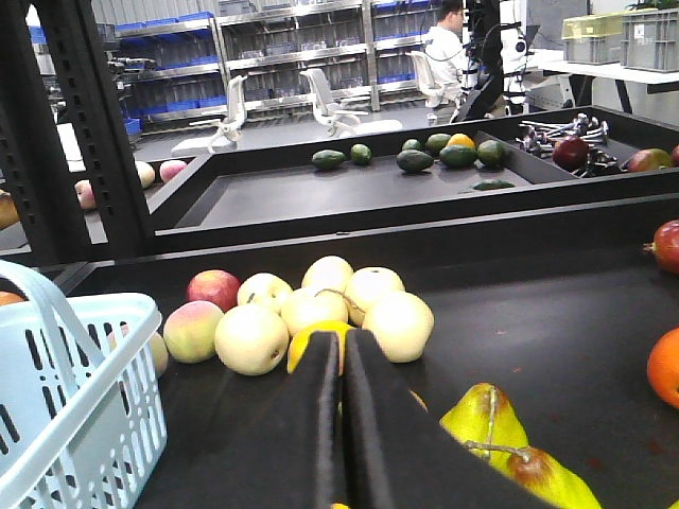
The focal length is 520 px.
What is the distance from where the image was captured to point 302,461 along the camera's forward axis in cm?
6.8

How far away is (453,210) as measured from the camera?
92.6cm

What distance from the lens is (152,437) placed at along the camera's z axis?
494 mm

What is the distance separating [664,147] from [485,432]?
1099 mm

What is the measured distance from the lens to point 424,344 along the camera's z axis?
0.602 meters

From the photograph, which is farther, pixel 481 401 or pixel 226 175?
pixel 226 175

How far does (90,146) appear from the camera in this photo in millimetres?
817

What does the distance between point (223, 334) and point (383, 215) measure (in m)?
0.415

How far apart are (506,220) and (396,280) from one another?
246 millimetres

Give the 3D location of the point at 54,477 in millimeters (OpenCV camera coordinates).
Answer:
(-182, 155, 344)

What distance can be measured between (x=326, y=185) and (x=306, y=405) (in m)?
1.317

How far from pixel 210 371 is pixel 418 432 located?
0.613 meters

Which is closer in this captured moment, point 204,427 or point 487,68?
point 204,427

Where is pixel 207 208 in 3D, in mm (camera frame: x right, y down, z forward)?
(-319, -75, 1307)

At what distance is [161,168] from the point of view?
1.580m

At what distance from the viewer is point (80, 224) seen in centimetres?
93.3

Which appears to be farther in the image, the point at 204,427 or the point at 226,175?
the point at 226,175

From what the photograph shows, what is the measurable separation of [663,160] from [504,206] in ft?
1.211

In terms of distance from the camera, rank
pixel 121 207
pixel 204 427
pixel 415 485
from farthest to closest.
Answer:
pixel 121 207, pixel 204 427, pixel 415 485

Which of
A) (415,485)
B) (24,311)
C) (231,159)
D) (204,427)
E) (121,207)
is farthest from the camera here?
(231,159)

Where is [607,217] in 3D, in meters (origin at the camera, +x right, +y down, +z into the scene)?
(0.420, -0.032, 0.816)

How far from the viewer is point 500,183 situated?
106.2 centimetres

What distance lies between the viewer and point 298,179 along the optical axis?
1.472 metres
